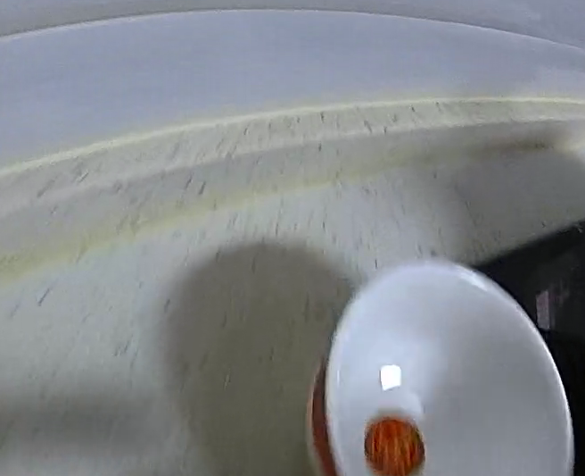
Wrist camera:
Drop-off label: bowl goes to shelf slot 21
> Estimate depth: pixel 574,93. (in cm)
34 cm.
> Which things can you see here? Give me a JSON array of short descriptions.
["white bowl with a reddish outside", "orange-red patterned spot inside the bowl", "black object at the right edge", "pale speckled surface"]
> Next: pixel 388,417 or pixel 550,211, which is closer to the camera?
Pixel 388,417.
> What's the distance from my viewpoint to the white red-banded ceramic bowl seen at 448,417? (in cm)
20 cm.
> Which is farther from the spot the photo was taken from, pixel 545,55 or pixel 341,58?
Pixel 545,55.
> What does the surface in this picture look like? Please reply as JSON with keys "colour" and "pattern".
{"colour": "off-white", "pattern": "small dark speckles"}
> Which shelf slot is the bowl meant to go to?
The bowl is meant to go to shelf slot 21.
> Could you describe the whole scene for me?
A glossy white bowl with a reddish outside sits at the lower right, with an orange-red patterned spot visible inside it. The pale, speckled surface around it has a soft shadow to the left of the bowl, and a black object shows at the right edge. A smooth pale grey band curves across the top of the view.
